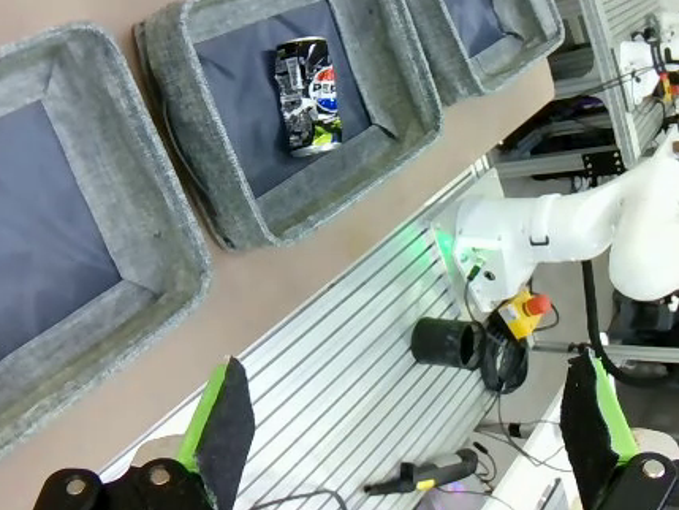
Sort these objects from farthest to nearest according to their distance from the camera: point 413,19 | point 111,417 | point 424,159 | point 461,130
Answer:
point 461,130
point 424,159
point 413,19
point 111,417

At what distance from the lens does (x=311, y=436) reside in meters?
0.778

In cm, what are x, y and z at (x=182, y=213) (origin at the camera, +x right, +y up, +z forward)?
(-11.3, 2.9, 40.2)

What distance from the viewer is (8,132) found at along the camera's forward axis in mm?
378

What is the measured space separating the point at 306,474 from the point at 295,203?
41.2 cm

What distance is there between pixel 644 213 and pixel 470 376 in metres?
0.454

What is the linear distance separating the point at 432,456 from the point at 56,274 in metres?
0.752

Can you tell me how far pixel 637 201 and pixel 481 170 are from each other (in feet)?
1.156

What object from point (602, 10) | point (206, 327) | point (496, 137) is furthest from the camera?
point (602, 10)

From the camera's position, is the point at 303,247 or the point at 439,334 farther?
the point at 439,334

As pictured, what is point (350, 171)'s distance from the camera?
619 mm

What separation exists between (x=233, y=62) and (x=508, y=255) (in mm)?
600

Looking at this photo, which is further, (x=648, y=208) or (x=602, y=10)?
(x=602, y=10)

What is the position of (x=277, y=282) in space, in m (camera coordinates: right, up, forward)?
(-0.061, -0.028, 0.568)

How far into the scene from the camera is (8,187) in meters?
0.381

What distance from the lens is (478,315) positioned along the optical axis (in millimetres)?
1034

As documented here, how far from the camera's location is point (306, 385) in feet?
2.554

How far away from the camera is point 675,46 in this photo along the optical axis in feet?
5.550

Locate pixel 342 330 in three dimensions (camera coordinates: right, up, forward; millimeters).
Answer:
(4, -109, 825)

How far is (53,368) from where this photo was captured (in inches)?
15.84

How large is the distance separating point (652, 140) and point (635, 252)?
5.195 feet

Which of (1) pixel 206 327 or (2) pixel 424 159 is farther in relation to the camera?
(2) pixel 424 159

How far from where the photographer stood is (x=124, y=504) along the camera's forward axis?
3.86 inches
